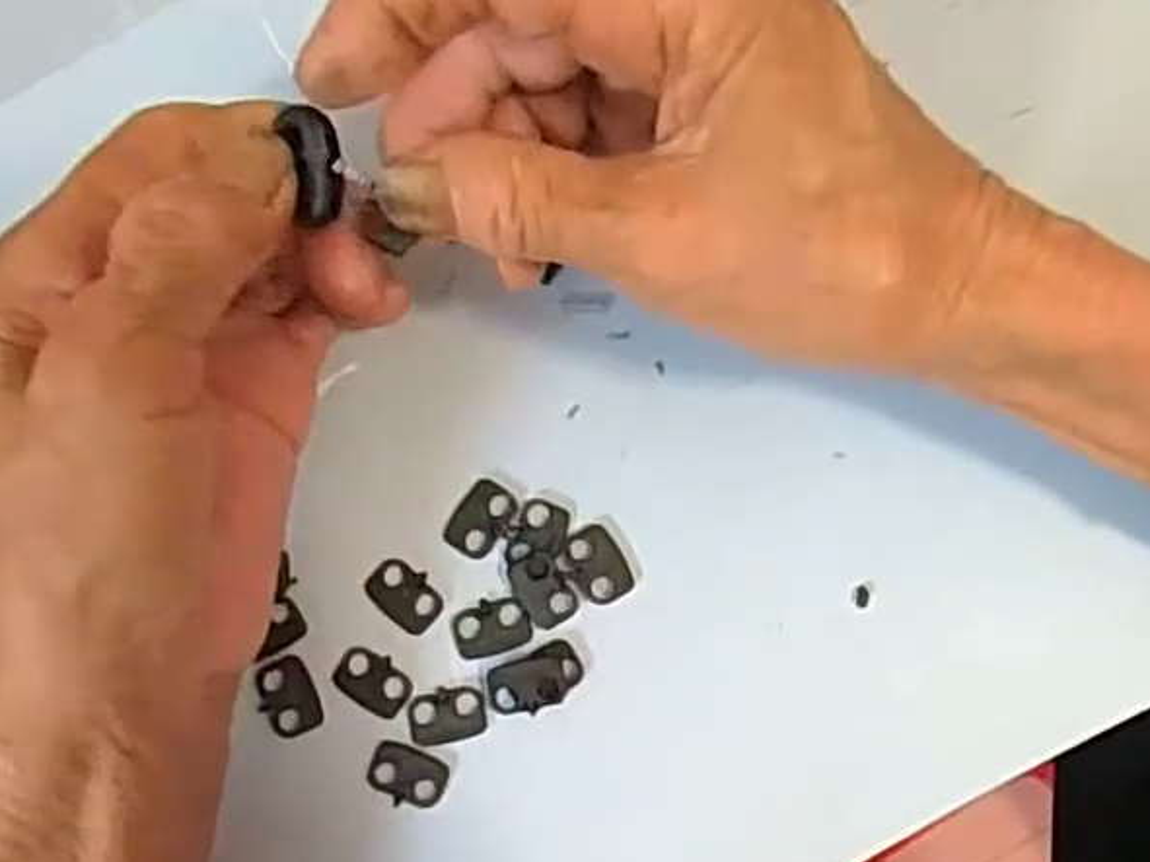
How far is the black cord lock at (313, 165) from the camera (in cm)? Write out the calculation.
Edge pixels: (298, 103), (328, 225)
True size ~ 2.4 cm
Size in pixels = sqrt((328 - 298)**2 + (225 - 103)**2) = 126 px
Focal length ~ 1160 px
Depth = focal length * true size / size in pixels = 1160 * 2.4 / 126 = 22.1 cm
